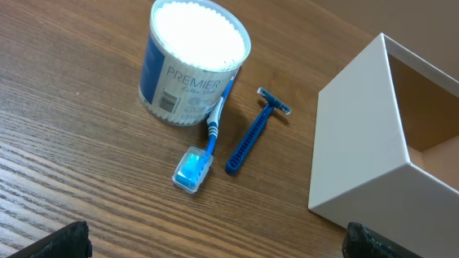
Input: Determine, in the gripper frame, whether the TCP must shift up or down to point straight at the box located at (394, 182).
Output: down
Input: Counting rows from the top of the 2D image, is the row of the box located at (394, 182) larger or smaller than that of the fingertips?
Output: Smaller.
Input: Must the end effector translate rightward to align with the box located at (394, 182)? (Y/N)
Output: Y.
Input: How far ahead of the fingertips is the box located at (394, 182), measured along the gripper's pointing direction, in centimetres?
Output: 8.6
